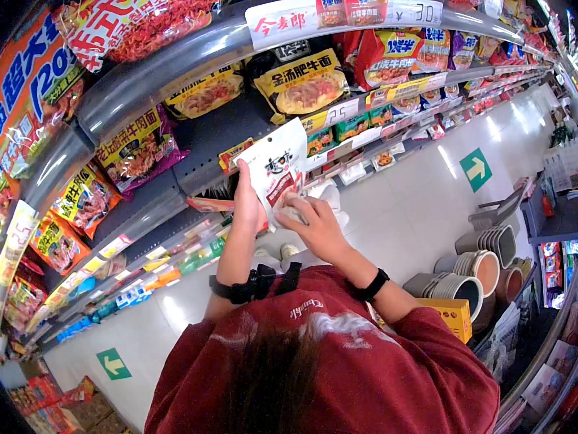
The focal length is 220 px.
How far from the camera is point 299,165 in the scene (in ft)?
1.27

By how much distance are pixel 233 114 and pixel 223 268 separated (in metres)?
0.28

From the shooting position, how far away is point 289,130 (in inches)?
13.17

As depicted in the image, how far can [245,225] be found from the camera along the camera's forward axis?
0.31 m

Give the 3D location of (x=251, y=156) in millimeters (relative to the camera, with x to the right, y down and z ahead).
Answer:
(-55, -88, 313)

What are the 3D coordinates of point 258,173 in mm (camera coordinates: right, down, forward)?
(-46, -64, 321)

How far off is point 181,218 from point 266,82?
0.46m

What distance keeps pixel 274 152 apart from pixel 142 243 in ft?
1.76

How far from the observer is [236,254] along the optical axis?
12.39 inches

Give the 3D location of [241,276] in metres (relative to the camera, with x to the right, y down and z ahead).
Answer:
(-0.073, 0.090, 0.326)

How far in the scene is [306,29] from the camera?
159mm

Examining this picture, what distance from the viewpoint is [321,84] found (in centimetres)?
33.7

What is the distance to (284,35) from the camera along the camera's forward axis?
159 millimetres

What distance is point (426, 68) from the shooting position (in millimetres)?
385

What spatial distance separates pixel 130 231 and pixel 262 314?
306 millimetres

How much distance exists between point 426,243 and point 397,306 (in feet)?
4.20

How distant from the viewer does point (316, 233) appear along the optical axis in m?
0.37
